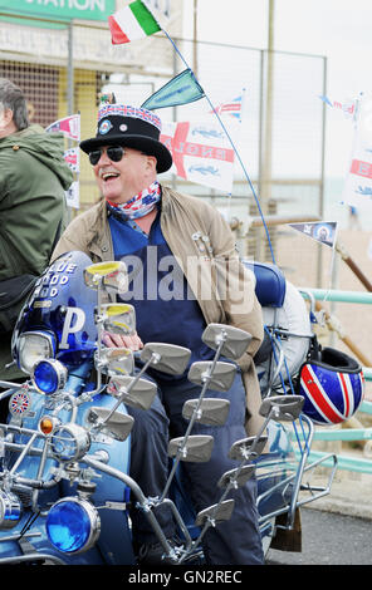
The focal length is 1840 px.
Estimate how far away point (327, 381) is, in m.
7.445
